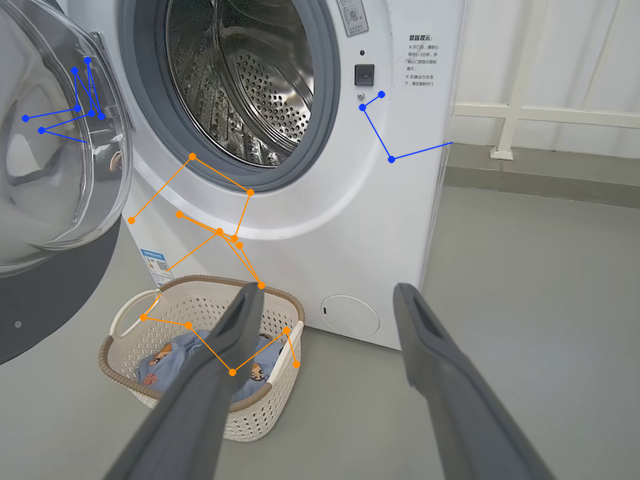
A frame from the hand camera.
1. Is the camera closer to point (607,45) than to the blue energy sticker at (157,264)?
No.
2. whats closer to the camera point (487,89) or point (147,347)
Point (147,347).
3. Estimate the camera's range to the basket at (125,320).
Approx. 52.0 centimeters.
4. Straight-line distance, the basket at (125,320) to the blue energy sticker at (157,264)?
Approx. 20.1 centimeters.
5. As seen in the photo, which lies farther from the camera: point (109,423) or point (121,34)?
Point (109,423).
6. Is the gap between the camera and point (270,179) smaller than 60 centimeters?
Yes.
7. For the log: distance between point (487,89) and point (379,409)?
Approx. 100.1 centimeters.
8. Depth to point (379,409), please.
Approx. 51.0 centimeters.
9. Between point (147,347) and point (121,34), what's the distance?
Approx. 47.0 centimeters.
